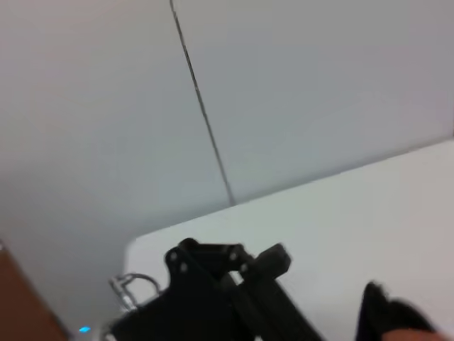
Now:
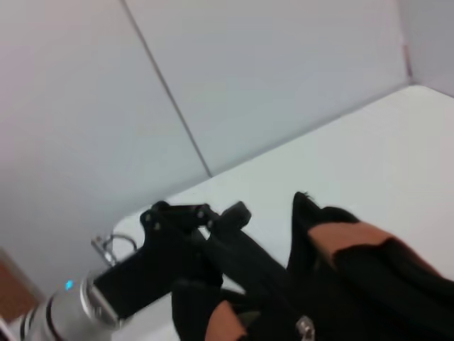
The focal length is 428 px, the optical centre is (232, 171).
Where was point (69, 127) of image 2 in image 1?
[94, 138]
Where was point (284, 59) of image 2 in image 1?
[327, 92]
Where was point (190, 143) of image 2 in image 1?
[217, 167]
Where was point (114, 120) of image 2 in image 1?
[142, 136]
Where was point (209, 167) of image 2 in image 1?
[233, 193]
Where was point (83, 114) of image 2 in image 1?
[110, 126]
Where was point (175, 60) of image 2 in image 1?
[214, 81]
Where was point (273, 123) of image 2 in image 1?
[306, 157]
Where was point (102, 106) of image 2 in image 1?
[131, 121]
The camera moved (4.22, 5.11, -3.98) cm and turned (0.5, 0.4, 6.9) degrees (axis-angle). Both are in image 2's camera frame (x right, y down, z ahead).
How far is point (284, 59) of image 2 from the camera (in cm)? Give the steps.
Match in image 1: (327, 92)
Lens distortion: small
Corrected for the turn = (327, 92) rotated by (-0.5, -0.4, -6.9) degrees = (314, 85)
Shift in x = 314 - 284 = 30 px
Pixels from centre = 314 - 232 = 82 px
Depth = (focal length × move right - pixels from centre × move ahead) / shift = (428 × 4.22 - 82 × (-3.98)) / 30 = (1806.16 - (-326.36)) / 30 = 2132.52 / 30 = 71.1 cm
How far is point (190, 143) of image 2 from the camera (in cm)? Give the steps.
Match in image 1: (217, 167)
Lens distortion: small
Corrected for the turn = (217, 167) rotated by (-0.5, -0.4, -6.9) degrees = (214, 173)
Shift in y = 173 - 143 = 30 px
Pixels from centre = 173 - 171 = 2 px
Depth = (focal length × move down - pixels from centre × move ahead) / shift = (428 × 5.11 - 2 × (-3.98)) / 30 = (2187.08 - (-7.96)) / 30 = 2195.04 / 30 = 73.2 cm
